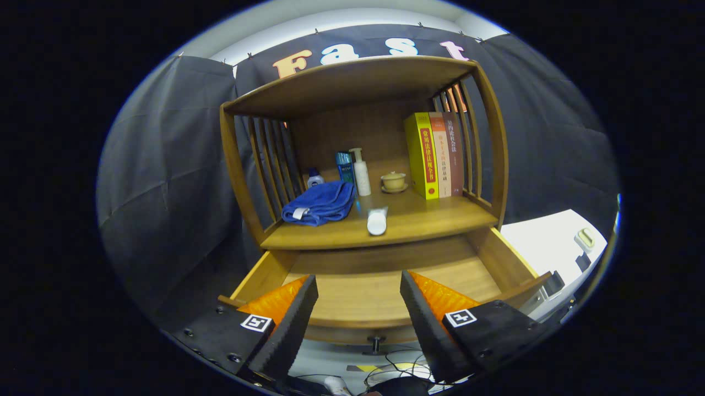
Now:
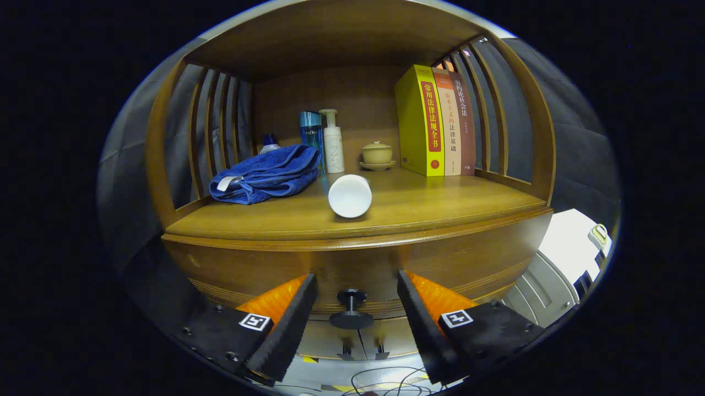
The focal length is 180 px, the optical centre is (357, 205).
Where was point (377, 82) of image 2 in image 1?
[392, 121]
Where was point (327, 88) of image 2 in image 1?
[349, 131]
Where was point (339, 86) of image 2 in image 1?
[359, 128]
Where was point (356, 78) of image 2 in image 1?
[373, 119]
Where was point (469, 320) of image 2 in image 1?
on the gripper
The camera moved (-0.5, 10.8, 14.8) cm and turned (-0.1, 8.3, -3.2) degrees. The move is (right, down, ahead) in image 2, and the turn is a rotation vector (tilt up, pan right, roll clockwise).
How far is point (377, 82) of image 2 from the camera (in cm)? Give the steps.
Match in image 1: (392, 121)
Lens distortion: too large to triangulate
Estimated depth ~ 43.9 cm
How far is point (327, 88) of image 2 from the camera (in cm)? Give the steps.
Match in image 1: (349, 131)
Lens distortion: too large to triangulate
Estimated depth ~ 43.9 cm
